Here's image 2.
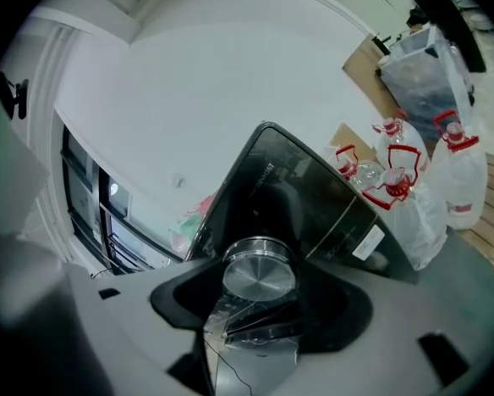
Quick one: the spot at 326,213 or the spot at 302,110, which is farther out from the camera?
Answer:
The spot at 302,110 lies farther out.
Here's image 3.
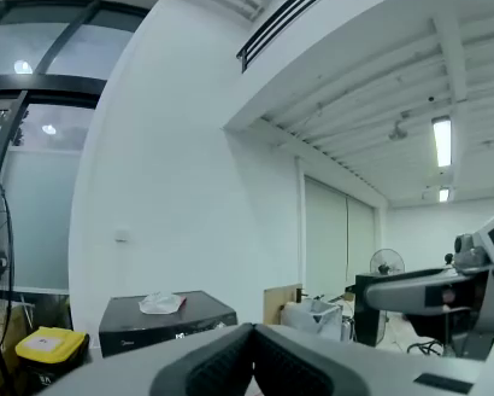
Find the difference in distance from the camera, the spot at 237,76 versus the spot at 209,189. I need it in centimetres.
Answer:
Looks like 57.3 cm.
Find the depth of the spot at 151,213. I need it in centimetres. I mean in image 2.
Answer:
Looks like 142.6 cm.
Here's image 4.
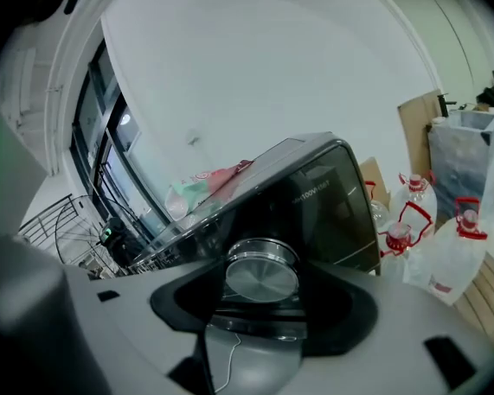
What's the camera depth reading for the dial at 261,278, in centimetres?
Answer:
Its depth is about 8.9 cm.
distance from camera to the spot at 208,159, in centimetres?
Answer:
I'd estimate 89.7 cm.
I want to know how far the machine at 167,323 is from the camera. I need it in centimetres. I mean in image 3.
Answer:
That's 56.8 cm.
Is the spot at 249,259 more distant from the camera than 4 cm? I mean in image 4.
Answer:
Yep.
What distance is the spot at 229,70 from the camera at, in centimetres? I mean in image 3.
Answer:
I'd estimate 216.2 cm.
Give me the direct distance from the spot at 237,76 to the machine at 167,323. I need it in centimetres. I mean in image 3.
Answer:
It's about 265.5 cm.
